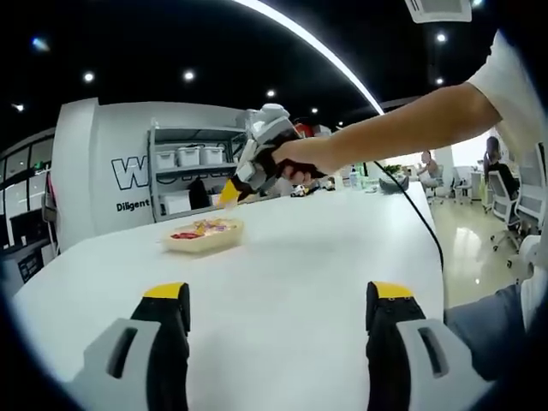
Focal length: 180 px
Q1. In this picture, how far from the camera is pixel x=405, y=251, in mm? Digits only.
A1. 203

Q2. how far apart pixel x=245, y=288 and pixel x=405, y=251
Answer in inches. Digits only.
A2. 8.6

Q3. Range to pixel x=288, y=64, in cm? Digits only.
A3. 242.4

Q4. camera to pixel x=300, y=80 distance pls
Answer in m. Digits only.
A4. 2.975

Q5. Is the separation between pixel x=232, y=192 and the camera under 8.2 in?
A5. no

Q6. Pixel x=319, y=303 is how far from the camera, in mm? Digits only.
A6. 144

